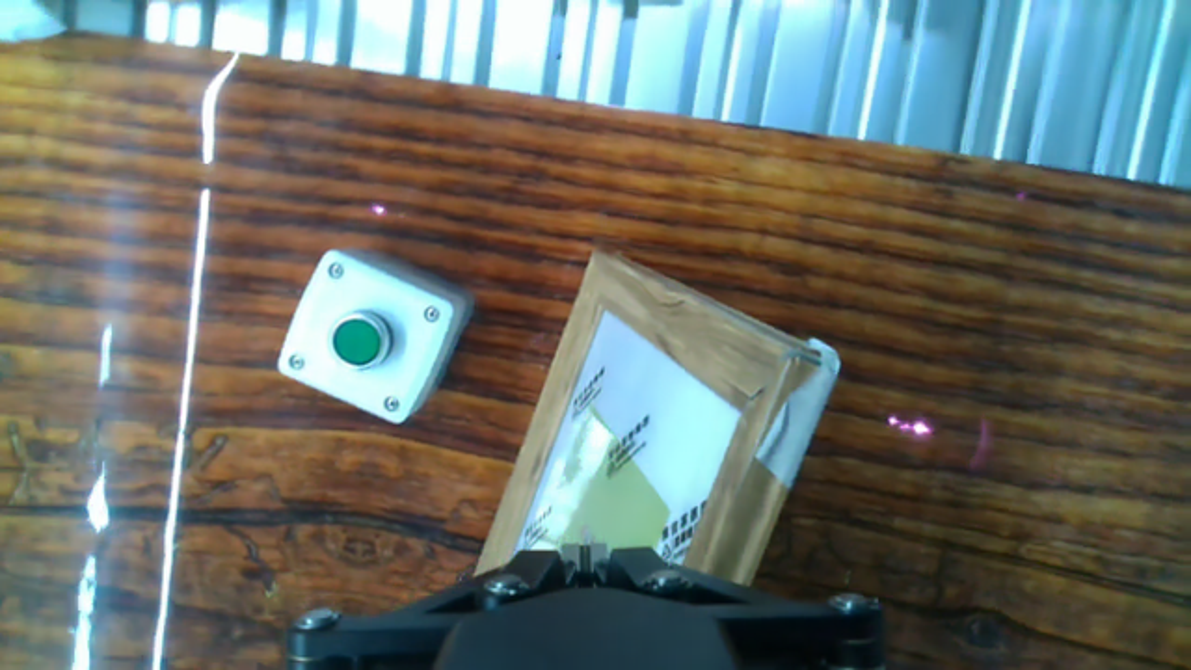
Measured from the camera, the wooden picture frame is 247 mm away.
